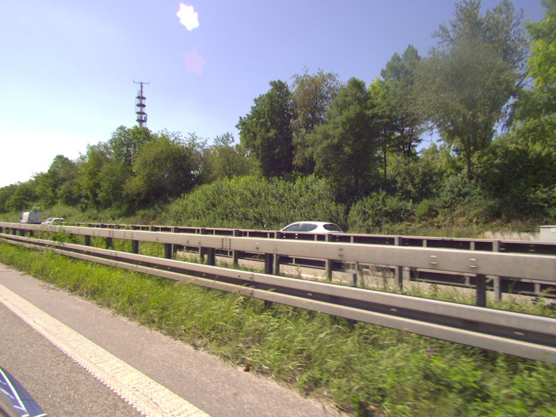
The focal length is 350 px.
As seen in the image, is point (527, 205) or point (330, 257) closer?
point (330, 257)

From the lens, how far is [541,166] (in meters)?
24.0

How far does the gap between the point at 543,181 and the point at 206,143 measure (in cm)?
5314

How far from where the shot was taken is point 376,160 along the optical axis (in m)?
35.5

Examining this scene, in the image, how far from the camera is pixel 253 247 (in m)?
21.5

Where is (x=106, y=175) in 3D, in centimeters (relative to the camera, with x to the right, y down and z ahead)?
(-3119, -584, 6599)

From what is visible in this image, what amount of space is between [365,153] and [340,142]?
2.53 metres

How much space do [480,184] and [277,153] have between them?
20.9 meters

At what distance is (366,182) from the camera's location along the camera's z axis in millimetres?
32541

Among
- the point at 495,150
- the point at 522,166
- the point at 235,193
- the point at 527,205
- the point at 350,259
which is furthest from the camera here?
the point at 235,193

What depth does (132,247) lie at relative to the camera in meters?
8.69

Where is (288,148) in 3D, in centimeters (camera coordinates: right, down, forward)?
(119, -672, 4080)

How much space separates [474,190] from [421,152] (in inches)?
292

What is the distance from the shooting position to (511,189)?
80.3ft

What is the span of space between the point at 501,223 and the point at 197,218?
33.1 metres

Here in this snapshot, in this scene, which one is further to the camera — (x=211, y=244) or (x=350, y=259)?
(x=211, y=244)

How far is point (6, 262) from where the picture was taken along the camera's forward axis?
1062 cm

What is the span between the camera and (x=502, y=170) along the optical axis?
25037 mm

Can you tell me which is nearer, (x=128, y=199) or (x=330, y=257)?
(x=330, y=257)

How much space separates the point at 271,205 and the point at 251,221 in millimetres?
2890

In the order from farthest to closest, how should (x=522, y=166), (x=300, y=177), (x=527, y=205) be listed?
(x=300, y=177) > (x=522, y=166) > (x=527, y=205)

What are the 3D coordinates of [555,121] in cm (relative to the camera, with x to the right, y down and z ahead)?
(3265, -993, 4056)

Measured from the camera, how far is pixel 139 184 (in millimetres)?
55118
